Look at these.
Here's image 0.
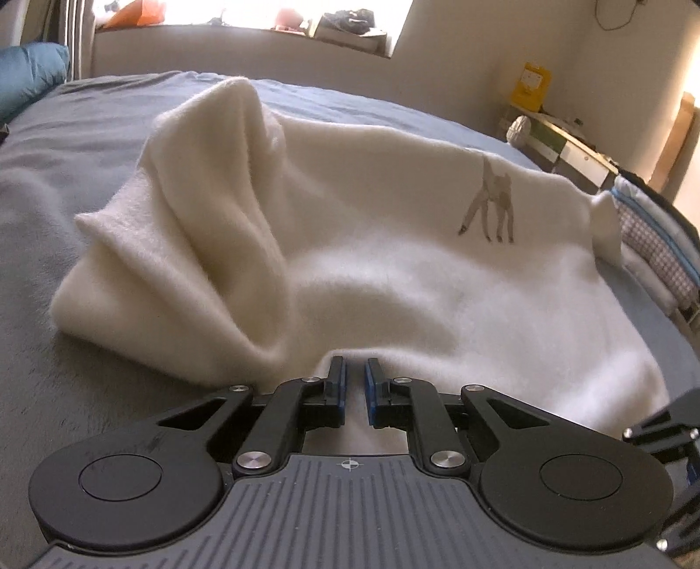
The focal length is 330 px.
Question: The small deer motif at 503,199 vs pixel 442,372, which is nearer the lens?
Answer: Pixel 442,372

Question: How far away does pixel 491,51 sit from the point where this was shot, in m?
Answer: Around 1.270 m

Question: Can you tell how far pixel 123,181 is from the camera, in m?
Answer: Around 0.258 m

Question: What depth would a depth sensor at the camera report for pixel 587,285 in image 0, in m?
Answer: Around 0.328 m

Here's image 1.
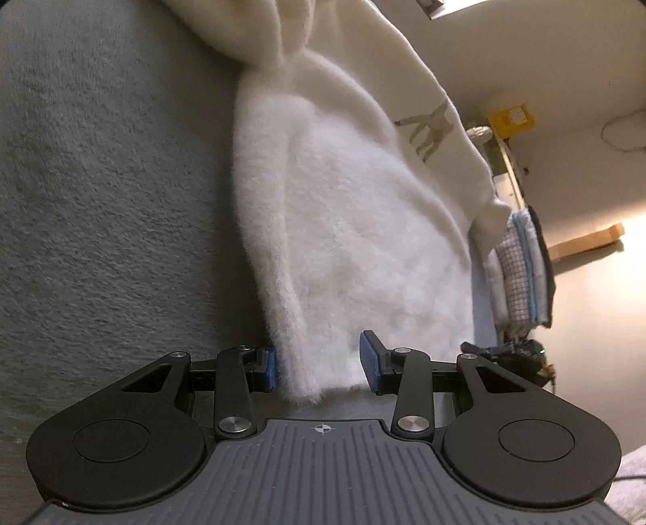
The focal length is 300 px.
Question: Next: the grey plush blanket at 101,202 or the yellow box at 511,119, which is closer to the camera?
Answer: The grey plush blanket

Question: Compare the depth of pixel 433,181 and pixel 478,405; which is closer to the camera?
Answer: Pixel 478,405

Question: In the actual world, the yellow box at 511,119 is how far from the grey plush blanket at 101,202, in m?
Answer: Around 2.068 m

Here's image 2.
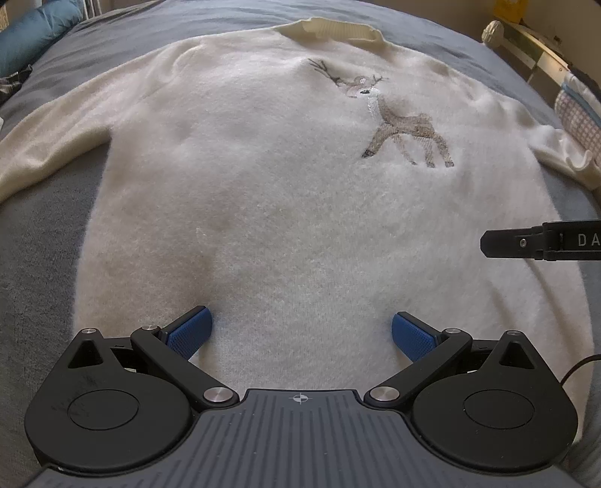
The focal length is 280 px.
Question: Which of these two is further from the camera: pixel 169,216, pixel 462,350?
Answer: Pixel 169,216

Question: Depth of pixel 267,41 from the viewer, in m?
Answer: Around 0.307 m

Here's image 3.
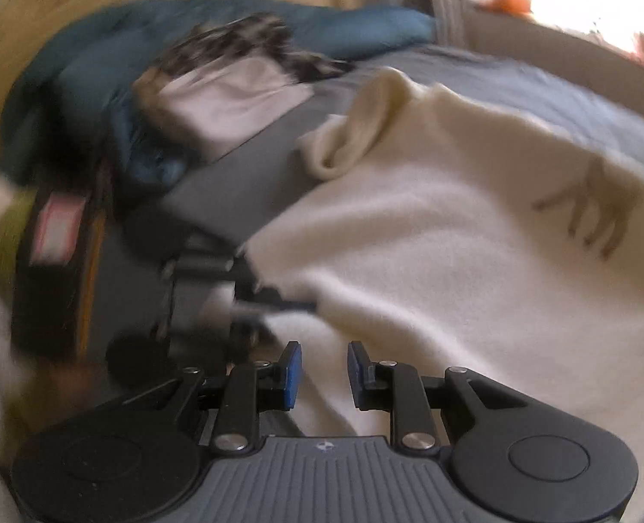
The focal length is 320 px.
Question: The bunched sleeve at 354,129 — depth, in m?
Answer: Around 0.350 m

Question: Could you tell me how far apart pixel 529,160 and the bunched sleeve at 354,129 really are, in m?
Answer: Around 0.201 m

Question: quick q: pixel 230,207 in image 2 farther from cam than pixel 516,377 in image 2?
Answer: Yes

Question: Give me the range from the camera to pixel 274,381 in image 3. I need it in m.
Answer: Around 0.094 m

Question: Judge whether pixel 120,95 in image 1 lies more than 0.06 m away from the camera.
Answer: Yes

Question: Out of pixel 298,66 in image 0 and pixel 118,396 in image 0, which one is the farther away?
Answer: Pixel 298,66 in image 0

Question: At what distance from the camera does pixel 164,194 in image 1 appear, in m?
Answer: Around 0.131 m

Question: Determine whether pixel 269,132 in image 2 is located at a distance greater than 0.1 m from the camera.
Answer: Yes

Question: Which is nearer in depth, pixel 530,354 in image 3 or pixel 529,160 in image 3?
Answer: Pixel 530,354 in image 3

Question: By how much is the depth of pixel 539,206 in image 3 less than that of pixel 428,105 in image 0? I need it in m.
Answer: 1.191 m

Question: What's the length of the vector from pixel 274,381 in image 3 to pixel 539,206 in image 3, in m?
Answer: Around 0.308 m

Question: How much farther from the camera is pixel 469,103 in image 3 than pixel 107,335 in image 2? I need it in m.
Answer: 0.216 m

